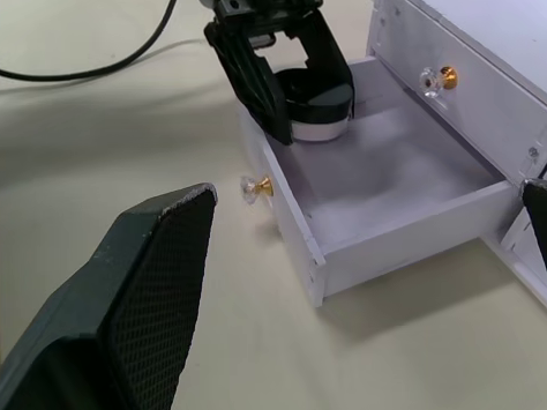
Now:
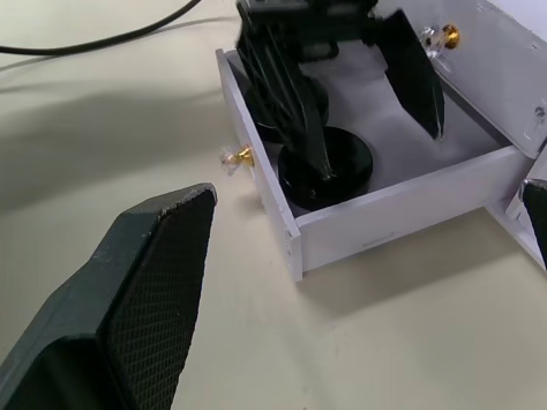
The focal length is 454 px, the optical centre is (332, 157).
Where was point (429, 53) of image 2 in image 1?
[428, 94]
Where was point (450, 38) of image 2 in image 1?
[448, 79]
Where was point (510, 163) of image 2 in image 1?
[506, 197]
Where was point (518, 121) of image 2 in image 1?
[513, 160]
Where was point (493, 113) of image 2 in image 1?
[489, 151]
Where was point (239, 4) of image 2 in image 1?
moved
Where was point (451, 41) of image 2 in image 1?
[449, 82]
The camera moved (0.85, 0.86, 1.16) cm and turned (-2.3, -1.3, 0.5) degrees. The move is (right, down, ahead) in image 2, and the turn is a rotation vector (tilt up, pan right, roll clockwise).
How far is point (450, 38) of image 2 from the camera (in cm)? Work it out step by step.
In image 1: (448, 79)
Lens distortion: small
Corrected for the turn = (448, 79) rotated by (2.3, 1.3, -0.5) degrees = (459, 58)
Shift in y = 58 - 38 = 20 px
Pixels from centre = 58 - 157 = -99 px
Depth = (focal length * move down - pixels from centre * move ahead) / shift = (454 * 0.86 - (-99) * 1.16) / 20 = (390.44 - (-114.84)) / 20 = 505.28 / 20 = 25.3 cm
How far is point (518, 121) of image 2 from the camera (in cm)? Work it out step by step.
In image 1: (513, 160)
Lens distortion: small
Corrected for the turn = (513, 160) rotated by (2.3, 1.3, -0.5) degrees = (525, 140)
Shift in y = 140 - 121 = 19 px
Pixels from centre = 140 - 157 = -17 px
Depth = (focal length * move down - pixels from centre * move ahead) / shift = (454 * 0.86 - (-17) * 1.16) / 19 = (390.44 - (-19.72)) / 19 = 410.16 / 19 = 21.6 cm
